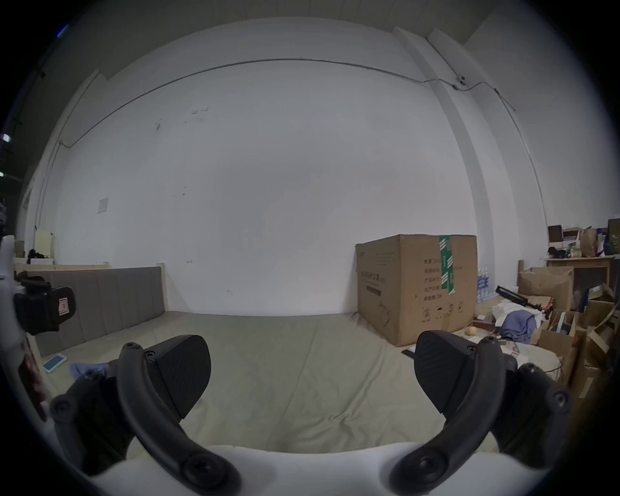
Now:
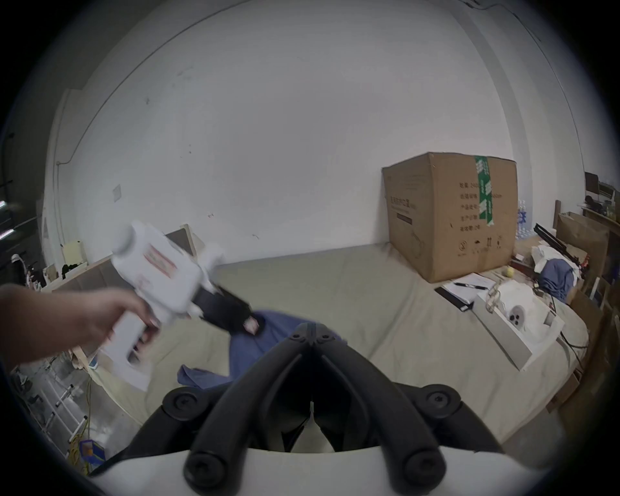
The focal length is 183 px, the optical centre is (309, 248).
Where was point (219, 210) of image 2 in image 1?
[198, 259]
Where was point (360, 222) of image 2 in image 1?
[331, 292]
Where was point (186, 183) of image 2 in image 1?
[172, 223]
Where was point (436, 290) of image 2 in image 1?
[403, 352]
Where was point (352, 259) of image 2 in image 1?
[323, 326]
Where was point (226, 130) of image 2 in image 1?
[222, 184]
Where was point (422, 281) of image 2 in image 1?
[389, 345]
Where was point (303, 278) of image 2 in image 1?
[275, 339]
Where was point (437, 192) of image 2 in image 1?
[404, 268]
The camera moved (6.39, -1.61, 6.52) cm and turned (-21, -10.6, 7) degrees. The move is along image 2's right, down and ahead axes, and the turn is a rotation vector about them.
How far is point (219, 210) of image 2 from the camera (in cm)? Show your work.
Match in image 1: (198, 259)
Lens distortion: too large to triangulate
Depth by eye ≈ 123.7 cm
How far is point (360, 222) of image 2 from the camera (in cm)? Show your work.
Match in image 1: (331, 292)
Lens distortion: small
With the camera's turn undone = (331, 292) rotated by (21, 10.6, -7) degrees = (367, 219)
Disparity in x = 367 - 360 = 7 px, too small to triangulate
Depth by eye ≈ 117.4 cm
